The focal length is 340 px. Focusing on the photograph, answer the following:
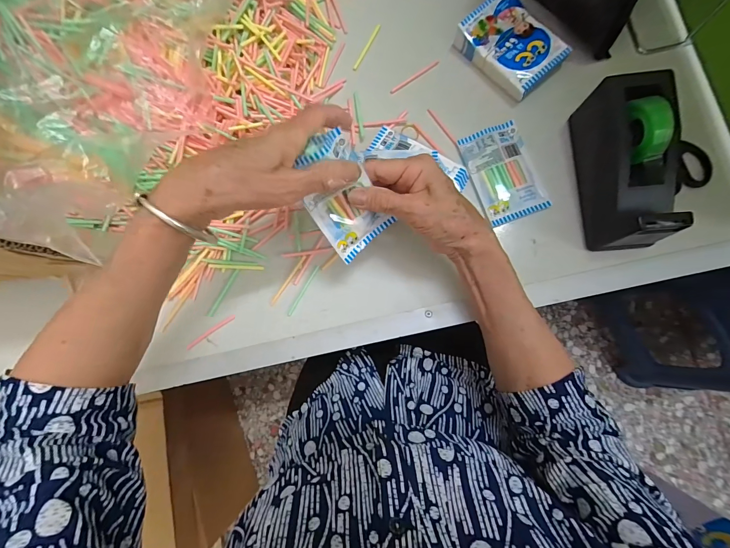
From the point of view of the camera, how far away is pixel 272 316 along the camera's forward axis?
375 mm

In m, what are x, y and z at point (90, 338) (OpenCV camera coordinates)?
(-0.180, 0.043, 0.220)

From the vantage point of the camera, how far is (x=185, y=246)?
0.23 m

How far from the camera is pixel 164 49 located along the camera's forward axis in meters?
0.36

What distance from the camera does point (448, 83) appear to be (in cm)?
39.3

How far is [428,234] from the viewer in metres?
0.28

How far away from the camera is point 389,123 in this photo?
1.267 ft

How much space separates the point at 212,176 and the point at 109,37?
0.902 feet

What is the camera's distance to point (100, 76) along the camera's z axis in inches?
13.76

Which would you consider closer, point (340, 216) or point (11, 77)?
point (340, 216)

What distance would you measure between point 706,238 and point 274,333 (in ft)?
1.51

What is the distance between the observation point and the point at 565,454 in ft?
0.89

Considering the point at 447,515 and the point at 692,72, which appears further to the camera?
the point at 692,72

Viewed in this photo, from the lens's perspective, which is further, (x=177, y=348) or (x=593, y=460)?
(x=177, y=348)

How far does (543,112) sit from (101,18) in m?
0.47

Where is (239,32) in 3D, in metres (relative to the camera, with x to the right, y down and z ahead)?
(-0.143, -0.276, 0.383)

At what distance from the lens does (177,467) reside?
700 mm

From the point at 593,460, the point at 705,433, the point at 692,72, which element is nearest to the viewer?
the point at 593,460

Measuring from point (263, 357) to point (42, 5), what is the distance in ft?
1.35

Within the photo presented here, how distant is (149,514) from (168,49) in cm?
60.8

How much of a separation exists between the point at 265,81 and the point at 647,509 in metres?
0.51

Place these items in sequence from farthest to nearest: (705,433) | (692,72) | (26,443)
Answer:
(705,433)
(692,72)
(26,443)

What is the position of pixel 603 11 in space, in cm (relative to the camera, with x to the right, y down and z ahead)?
(23.2, -25.5, 32.7)
